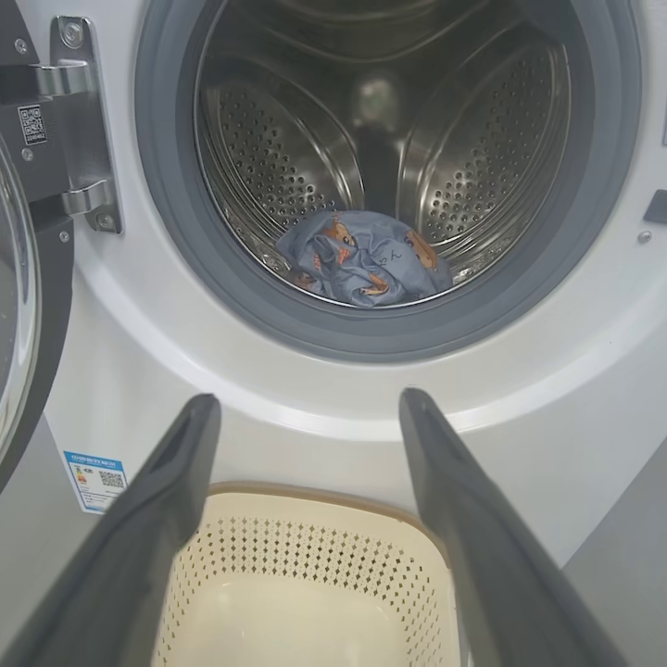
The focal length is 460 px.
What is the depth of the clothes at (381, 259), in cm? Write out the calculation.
Actual size ≈ 15.6 cm
Opposite edges: (286, 259), (439, 259)
Size in pixels = 439 − 286 = 153 px
Distance from the camera = focal length × actual size / size in pixels = 460 × 15.6 / 153 = 46.9 cm
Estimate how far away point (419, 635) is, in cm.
44.3
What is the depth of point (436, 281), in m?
0.45
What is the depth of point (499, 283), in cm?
35.4
